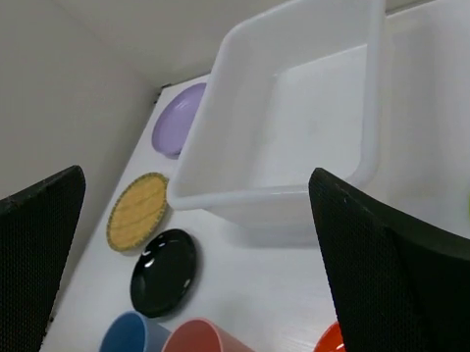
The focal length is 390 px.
Compared with the right side of the image, does the left side show less or more of the orange plate seen at <325, 346>?
[A] more [B] less
B
If this photo were cropped to just its left half, would most of the orange plate seen at <325, 346> survive the crop?
[A] no [B] yes
A
